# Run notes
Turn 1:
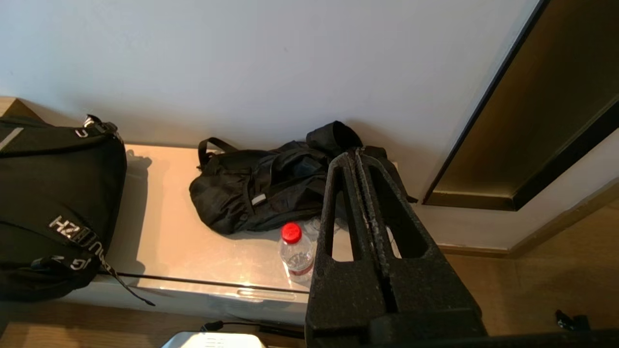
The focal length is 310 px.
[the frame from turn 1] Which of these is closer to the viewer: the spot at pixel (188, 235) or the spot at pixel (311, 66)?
The spot at pixel (311, 66).

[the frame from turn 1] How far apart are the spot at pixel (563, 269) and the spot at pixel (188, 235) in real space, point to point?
164.5 cm.

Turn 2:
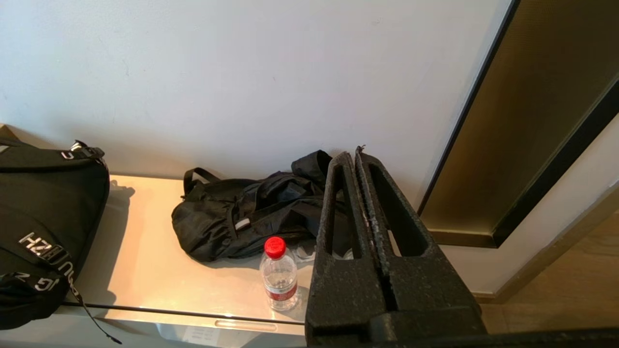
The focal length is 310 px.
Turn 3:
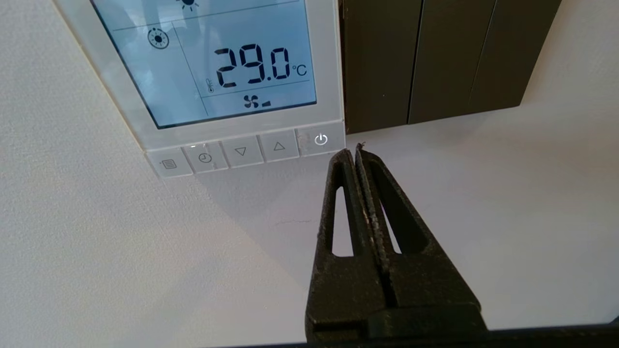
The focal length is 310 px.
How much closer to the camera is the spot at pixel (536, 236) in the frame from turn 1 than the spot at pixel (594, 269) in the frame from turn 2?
37.9 cm.

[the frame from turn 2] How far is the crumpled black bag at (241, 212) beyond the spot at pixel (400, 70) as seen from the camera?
11.0 cm.

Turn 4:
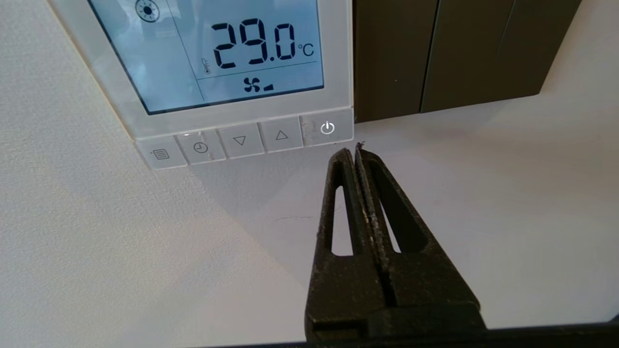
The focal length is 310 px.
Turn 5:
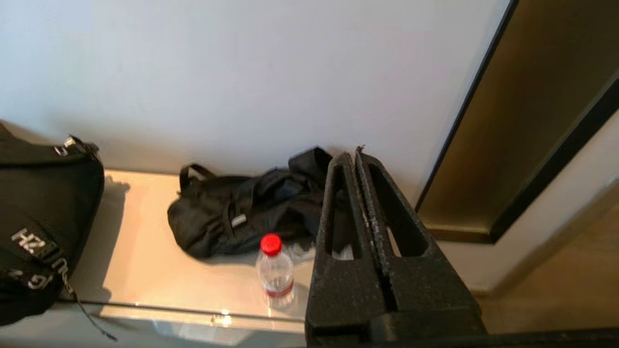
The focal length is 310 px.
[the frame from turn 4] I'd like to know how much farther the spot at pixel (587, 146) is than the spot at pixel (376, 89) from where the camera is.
5.1 cm.

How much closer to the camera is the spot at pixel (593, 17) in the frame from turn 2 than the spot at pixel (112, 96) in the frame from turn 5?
18.3 cm.

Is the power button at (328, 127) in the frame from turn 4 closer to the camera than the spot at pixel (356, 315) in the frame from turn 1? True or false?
False.

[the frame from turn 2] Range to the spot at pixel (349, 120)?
66.7 cm.

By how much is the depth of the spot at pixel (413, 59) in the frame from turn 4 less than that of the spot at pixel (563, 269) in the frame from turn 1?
130.7 cm.

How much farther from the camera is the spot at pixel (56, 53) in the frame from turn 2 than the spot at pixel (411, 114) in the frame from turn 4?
46.5 cm.

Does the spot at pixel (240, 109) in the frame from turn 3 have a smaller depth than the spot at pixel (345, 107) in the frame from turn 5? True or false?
True.

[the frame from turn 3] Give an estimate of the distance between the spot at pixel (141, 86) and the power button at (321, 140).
7.6 cm.

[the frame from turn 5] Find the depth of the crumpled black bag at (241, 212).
66.9 cm.

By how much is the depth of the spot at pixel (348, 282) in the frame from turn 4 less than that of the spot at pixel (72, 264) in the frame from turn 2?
46.4 cm.

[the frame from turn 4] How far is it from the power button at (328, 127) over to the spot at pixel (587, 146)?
16.2 cm.

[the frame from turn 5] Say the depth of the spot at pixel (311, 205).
60.9 cm.

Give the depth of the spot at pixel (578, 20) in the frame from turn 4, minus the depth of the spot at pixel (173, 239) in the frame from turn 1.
-58.0 cm.

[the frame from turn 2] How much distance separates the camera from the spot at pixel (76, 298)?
62.2 cm.

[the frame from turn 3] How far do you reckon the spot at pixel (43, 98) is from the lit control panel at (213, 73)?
7.8 cm.

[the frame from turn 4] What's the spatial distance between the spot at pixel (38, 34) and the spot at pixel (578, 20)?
21.4 cm.

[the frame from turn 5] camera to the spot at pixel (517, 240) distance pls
103.3 cm.

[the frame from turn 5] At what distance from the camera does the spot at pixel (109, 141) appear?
78.0 cm.

